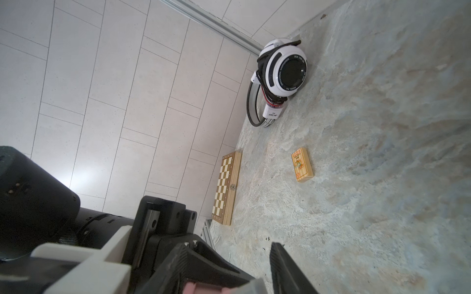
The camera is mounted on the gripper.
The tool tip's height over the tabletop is 0.211 m.
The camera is 0.255 m above the tabletop.
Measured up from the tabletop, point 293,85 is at 0.034 m.
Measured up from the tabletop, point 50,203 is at 0.324 m.
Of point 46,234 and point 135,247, point 135,247 is lower.
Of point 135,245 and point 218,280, point 135,245 is higher.
